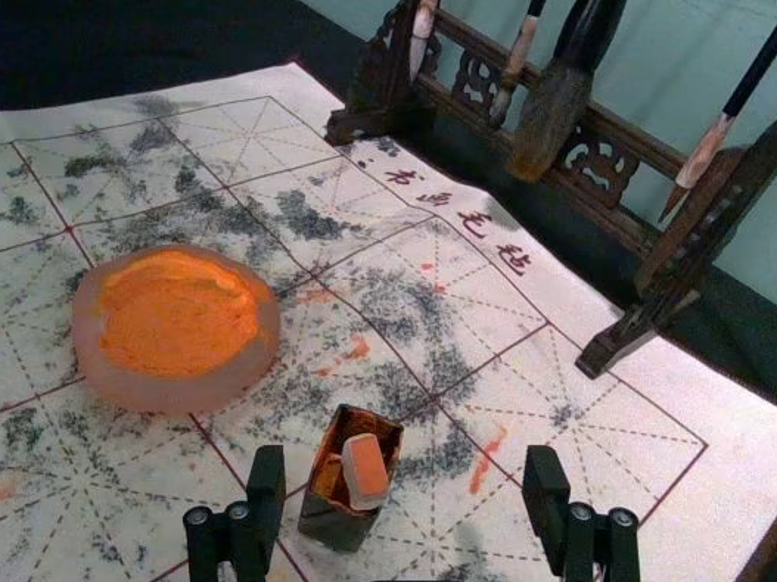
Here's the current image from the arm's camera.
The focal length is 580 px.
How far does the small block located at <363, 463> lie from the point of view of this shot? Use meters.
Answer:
0.181 meters.
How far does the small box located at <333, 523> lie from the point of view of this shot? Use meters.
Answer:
0.206 meters.
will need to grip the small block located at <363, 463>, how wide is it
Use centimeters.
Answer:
1.4 centimeters.
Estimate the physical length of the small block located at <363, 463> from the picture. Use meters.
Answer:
0.023 meters.
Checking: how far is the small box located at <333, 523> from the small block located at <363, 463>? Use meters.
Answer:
0.041 meters.
